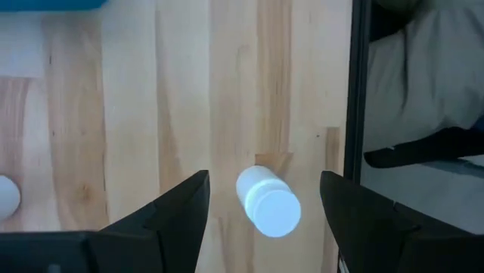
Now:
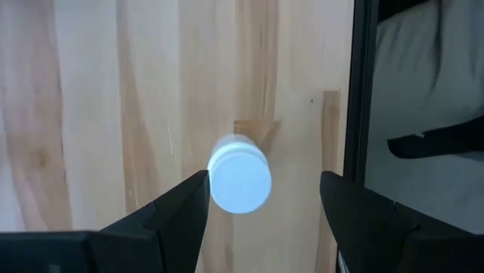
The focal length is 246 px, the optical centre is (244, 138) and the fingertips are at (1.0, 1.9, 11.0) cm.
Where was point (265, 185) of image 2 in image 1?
[294, 211]
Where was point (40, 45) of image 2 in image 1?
[88, 92]
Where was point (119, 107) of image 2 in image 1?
[157, 145]
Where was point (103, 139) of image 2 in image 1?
[142, 174]
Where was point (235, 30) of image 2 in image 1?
[256, 78]
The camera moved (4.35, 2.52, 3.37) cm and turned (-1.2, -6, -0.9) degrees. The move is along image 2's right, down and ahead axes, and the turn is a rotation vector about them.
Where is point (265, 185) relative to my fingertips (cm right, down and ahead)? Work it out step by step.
In image 1: (294, 211)
Lens distortion: small
Without the rotation = (294, 211) rotated by (1.2, 6, 0.9) degrees = (320, 208)
Shift in x = 320 - 265 = 55 px
Pixels from centre = 320 - 244 = 76 px
Depth = (focal length * move right - pixels from centre * move ahead) / shift = (246 * 4.35 - 76 * 3.37) / 55 = (1070.1 - 256.12) / 55 = 813.98 / 55 = 14.8 cm
Right of the camera = (x - centre x) * depth / focal length = (265 - 244) * 14.8 / 246 = 1.3 cm
Down from the camera = (y - centre y) * depth / focal length = (185 - 138) * 14.8 / 246 = 2.8 cm
Offset = (right, down, depth) - fingertips = (1.3, 2.8, 14.8) - (1.0, 1.9, 11.0) = (0.3, 0.9, 3.8) cm
Between the fingers? no
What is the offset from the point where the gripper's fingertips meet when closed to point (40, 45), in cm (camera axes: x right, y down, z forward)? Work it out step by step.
In image 1: (88, 92)
Lens distortion: small
Without the rotation = (88, 92) rotated by (1.2, 6, 0.9) degrees = (122, 87)
Shift in x = 122 - 40 = 82 px
Pixels from centre = 122 - 244 = -122 px
Depth = (focal length * move right - pixels from centre * move ahead) / shift = (246 * 4.35 - (-122) * 3.37) / 82 = (1070.1 - (-411.14)) / 82 = 1481.24 / 82 = 18.1 cm
Right of the camera: about -15.2 cm
Down from the camera: about -7.0 cm
Offset = (right, down, depth) - fingertips = (-15.2, -7.0, 18.1) - (1.0, 1.9, 11.0) = (-16.2, -8.9, 7.1) cm
Between the fingers? no
